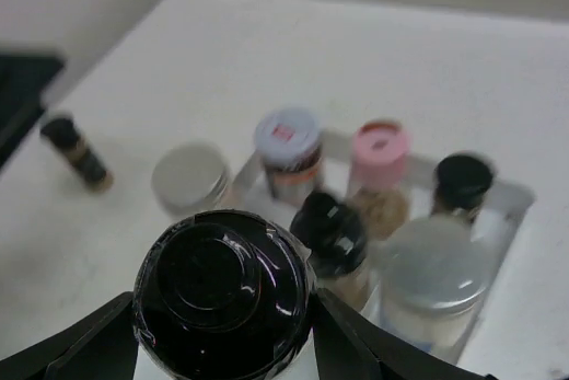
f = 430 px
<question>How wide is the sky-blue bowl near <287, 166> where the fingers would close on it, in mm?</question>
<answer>Can't see any sky-blue bowl.</answer>
<question>Along whichever side is longest, how long is the small black-capped bottle near <74, 150>, in mm?</question>
<answer>~107 mm.</answer>
